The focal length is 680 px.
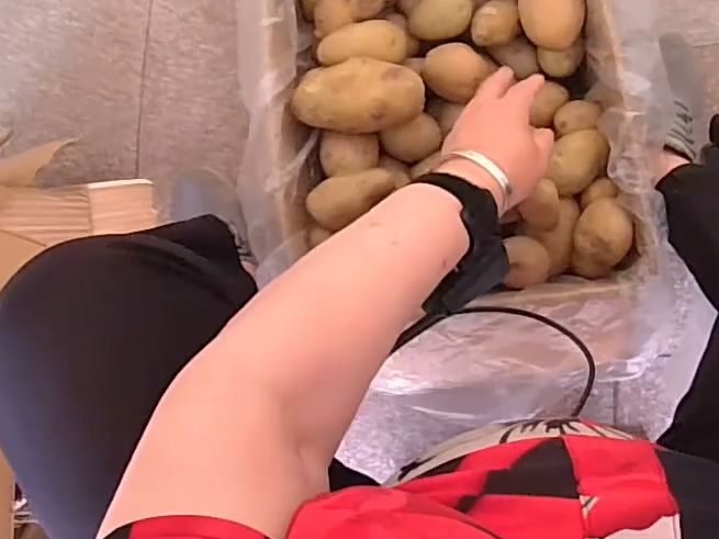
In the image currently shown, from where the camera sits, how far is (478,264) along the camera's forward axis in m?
0.463

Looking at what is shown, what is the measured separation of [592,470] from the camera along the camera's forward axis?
0.859 ft

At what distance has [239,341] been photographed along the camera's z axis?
30.9 cm

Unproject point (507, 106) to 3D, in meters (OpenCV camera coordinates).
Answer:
(0.110, -0.124, 0.493)

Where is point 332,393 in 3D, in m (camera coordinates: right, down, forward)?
(-0.015, 0.061, 0.332)

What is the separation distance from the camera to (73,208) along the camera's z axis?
0.647 m

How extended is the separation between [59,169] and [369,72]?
518mm

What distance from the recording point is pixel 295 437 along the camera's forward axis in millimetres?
306

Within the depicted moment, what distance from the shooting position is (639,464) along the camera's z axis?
0.857ft

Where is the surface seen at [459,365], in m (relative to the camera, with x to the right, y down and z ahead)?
(0.093, 0.091, 0.631)

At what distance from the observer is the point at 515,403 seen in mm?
647

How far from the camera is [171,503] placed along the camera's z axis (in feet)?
0.792

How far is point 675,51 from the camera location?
66.5cm
